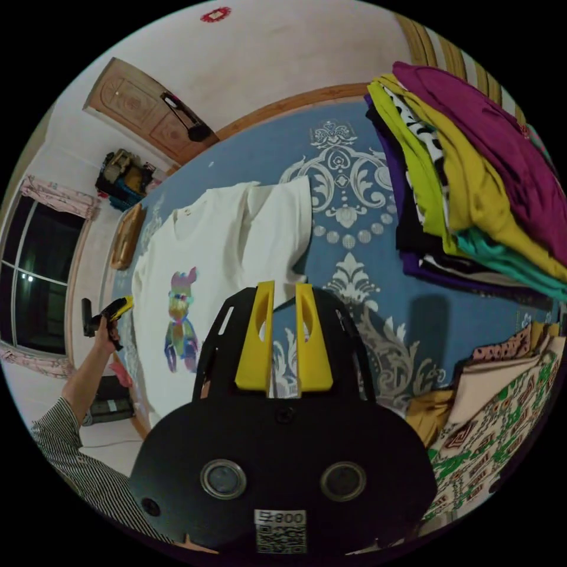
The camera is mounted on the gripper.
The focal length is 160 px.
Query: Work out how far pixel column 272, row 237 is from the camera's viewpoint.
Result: 33.7 centimetres
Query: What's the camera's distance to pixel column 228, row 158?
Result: 48.0 centimetres
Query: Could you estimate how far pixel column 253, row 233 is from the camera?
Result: 36.0 centimetres
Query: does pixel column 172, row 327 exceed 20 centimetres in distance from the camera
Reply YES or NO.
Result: YES
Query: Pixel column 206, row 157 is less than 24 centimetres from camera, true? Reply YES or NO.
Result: NO
